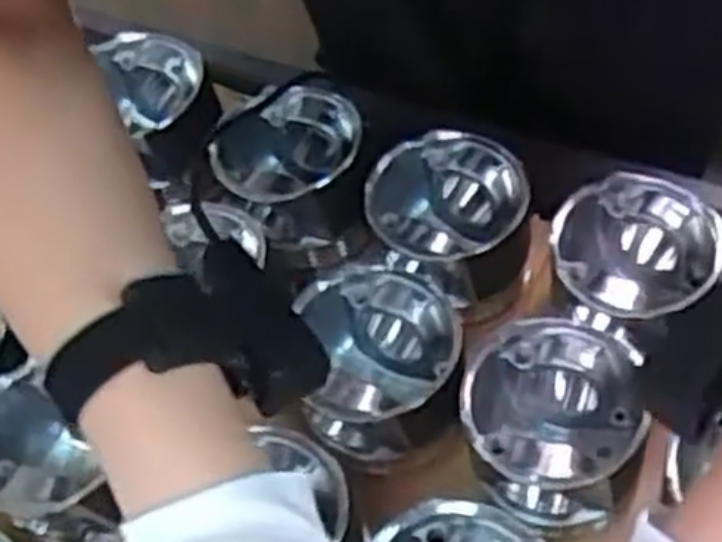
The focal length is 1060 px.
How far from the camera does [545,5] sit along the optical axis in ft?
1.986

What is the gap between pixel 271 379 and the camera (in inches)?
16.68

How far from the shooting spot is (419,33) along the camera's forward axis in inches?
24.17

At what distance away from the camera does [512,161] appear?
0.608 meters

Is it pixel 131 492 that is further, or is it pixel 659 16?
pixel 659 16

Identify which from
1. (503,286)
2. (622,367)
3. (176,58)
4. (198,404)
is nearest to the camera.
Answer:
(198,404)

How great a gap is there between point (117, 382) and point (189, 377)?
0.025 meters

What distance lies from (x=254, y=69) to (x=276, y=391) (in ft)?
1.218

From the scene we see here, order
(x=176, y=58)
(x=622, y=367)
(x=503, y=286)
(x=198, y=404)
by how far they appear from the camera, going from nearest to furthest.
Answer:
(x=198, y=404) < (x=622, y=367) < (x=503, y=286) < (x=176, y=58)

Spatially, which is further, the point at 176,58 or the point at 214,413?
the point at 176,58

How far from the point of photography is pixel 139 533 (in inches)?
15.30

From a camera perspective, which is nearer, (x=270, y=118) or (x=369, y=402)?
(x=369, y=402)

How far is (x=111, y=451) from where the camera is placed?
394mm

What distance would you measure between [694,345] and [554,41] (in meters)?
0.282

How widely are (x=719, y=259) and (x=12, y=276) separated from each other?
13.70 inches

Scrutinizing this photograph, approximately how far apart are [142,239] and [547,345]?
23.7 centimetres

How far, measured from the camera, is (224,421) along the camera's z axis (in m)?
0.395

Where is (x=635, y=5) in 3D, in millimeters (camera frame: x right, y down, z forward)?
(155, -150, 582)

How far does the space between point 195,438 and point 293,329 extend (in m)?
0.068

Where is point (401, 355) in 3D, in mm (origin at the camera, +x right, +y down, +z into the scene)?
(23, 47, 599)

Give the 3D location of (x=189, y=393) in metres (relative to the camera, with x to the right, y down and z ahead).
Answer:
(-0.061, 0.044, 0.391)

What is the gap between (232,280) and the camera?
0.437m

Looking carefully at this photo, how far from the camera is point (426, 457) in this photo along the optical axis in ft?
1.995
